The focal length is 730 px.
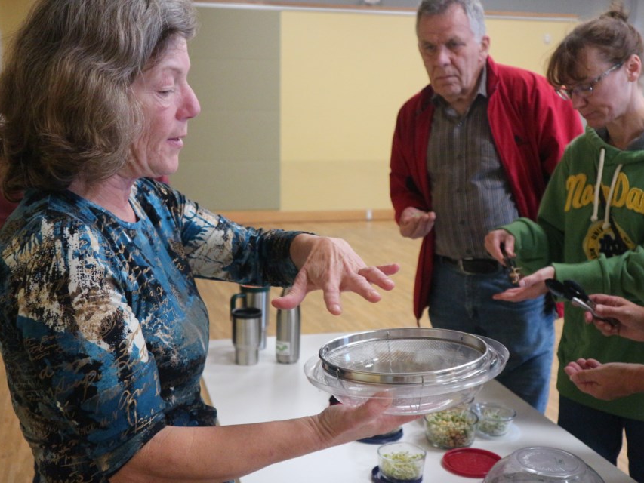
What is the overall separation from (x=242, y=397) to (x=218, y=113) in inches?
293

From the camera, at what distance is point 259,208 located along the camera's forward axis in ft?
30.6

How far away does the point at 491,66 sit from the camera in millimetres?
2532

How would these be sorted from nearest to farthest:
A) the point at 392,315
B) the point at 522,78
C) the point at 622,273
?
the point at 622,273, the point at 522,78, the point at 392,315

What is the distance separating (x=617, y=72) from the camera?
188cm

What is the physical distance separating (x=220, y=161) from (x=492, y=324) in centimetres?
702

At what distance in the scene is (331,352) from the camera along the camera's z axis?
1.22 meters

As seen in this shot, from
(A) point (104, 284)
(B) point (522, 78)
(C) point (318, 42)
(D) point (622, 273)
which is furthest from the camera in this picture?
(C) point (318, 42)

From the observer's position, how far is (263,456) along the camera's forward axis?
3.52ft

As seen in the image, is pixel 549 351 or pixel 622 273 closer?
pixel 622 273

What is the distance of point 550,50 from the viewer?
2202 millimetres

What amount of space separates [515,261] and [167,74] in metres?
1.34

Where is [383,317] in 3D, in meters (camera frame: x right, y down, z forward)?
(0.45, 0.56, 5.35)

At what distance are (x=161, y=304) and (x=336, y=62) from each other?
846 centimetres

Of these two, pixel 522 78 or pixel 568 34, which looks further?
pixel 522 78

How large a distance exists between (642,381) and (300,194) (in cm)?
811

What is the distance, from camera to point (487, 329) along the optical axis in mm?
2499

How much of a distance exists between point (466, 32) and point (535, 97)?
0.33 metres

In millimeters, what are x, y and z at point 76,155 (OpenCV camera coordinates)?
(-360, -127, 1075)

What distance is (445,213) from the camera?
2.59 metres

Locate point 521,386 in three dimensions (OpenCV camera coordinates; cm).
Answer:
(69, 50, 252)

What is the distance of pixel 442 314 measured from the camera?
264 centimetres

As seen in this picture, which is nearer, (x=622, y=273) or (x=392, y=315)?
(x=622, y=273)
